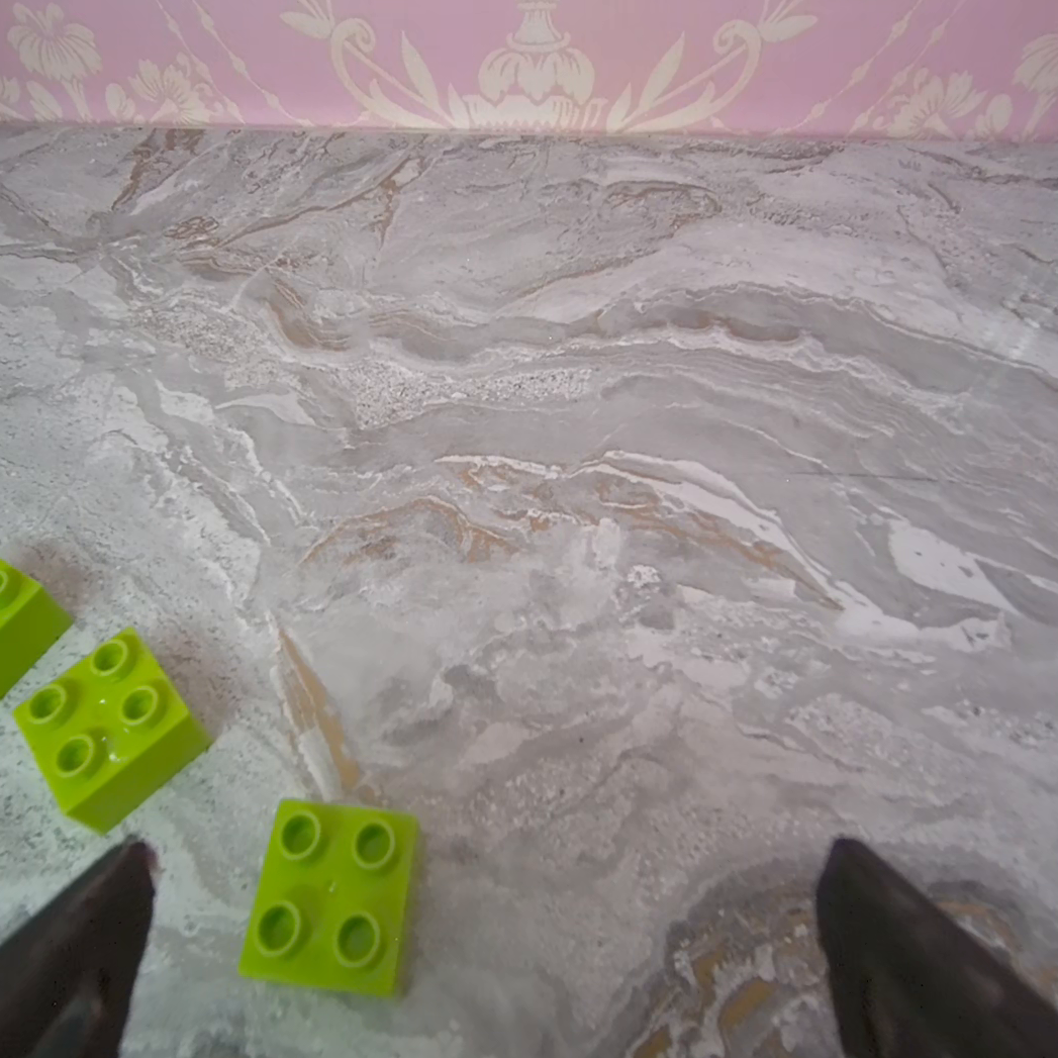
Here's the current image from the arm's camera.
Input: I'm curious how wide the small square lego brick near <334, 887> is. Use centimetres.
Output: 3.2 centimetres
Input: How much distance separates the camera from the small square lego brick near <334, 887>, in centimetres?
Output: 14.1 centimetres
